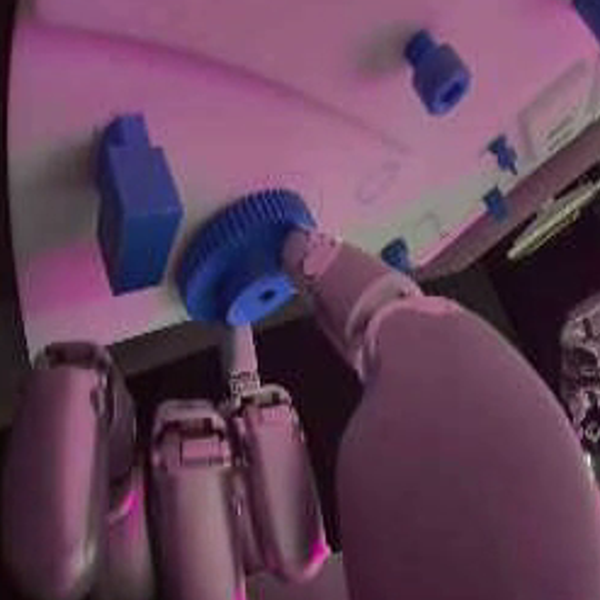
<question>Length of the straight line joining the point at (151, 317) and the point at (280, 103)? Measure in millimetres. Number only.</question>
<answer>98</answer>
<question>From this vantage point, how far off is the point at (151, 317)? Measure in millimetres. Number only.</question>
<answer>146</answer>
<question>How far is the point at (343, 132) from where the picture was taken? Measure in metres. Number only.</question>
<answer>0.114</answer>
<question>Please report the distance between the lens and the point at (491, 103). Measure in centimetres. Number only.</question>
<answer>13.9</answer>
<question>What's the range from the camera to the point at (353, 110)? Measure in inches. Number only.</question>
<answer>4.2</answer>
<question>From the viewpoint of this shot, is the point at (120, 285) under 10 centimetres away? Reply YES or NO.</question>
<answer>YES.</answer>
